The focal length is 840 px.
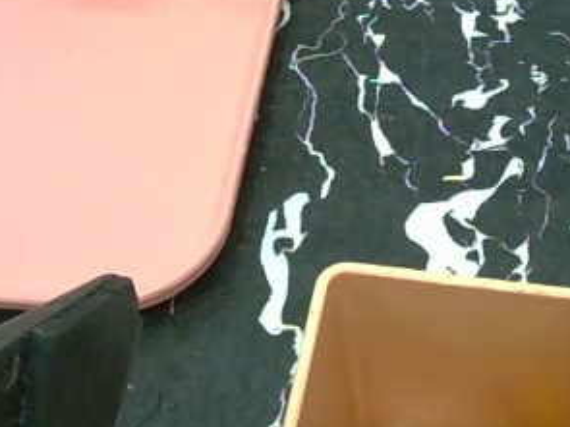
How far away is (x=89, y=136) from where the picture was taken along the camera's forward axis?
1.007 feet

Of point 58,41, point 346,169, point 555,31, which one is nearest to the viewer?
point 346,169

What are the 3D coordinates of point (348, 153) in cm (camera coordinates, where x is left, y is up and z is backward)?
(-2.3, 2.1, -29.1)

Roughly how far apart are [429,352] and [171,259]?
111 millimetres

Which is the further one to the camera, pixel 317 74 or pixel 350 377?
pixel 317 74

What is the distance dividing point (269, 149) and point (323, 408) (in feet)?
0.453

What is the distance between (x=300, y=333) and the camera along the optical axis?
0.253 meters

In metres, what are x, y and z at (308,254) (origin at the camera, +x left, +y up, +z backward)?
(-0.008, -0.013, -0.269)

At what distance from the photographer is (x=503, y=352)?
17.8 cm

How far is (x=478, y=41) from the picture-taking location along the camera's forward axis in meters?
0.315

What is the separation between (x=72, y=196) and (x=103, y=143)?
0.023 meters

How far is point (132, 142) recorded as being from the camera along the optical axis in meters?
0.303

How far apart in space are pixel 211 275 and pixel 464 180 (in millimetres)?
89

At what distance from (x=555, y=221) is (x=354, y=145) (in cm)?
7.4

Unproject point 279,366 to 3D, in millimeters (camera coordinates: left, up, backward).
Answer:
(1, -44, -248)

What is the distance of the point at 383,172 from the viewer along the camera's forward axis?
0.284m

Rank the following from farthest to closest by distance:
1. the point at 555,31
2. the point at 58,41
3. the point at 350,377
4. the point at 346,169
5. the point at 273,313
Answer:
the point at 58,41
the point at 555,31
the point at 346,169
the point at 273,313
the point at 350,377

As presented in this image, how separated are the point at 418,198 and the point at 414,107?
40 millimetres

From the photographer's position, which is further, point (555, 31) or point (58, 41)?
point (58, 41)

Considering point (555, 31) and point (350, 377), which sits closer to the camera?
point (350, 377)

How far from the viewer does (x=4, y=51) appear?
33.9 cm

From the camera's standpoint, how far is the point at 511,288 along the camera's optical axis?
0.524 feet

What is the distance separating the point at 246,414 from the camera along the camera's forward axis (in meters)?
0.241
